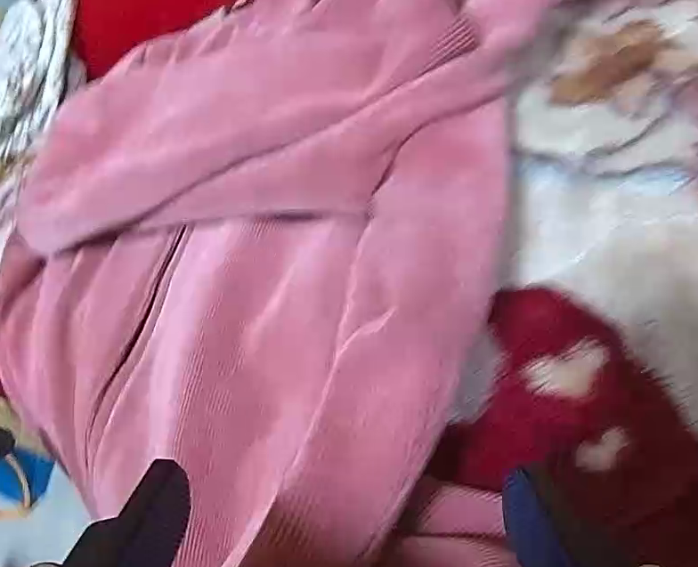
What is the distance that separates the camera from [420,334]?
14.9cm

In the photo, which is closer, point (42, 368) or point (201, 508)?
point (201, 508)

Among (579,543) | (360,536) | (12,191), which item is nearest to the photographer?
(579,543)

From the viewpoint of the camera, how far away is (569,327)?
14.7 centimetres

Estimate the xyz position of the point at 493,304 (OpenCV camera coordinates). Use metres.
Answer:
(0.044, 0.006, 0.162)

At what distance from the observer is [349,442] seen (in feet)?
0.457

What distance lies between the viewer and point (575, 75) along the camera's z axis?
0.642ft

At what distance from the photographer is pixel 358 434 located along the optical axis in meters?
0.140

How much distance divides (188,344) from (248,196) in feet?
0.223

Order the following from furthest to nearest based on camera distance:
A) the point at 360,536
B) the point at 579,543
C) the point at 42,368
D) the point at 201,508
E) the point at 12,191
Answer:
the point at 12,191
the point at 42,368
the point at 201,508
the point at 360,536
the point at 579,543

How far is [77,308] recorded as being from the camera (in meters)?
0.305

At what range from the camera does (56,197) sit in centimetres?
31.7

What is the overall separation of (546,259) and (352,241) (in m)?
0.069

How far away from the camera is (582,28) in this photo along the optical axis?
211 mm

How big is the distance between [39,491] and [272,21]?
105.9 centimetres

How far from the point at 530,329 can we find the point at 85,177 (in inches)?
10.72

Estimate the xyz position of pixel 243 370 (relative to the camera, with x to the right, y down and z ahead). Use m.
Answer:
(-0.039, 0.032, 0.196)

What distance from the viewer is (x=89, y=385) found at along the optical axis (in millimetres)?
257

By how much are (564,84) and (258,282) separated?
14.5 centimetres

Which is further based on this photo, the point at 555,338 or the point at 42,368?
the point at 42,368

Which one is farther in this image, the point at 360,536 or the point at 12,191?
the point at 12,191

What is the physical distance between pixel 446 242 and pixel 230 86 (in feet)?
0.516

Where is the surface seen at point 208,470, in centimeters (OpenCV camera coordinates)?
(-5.1, 6.8, 18.6)
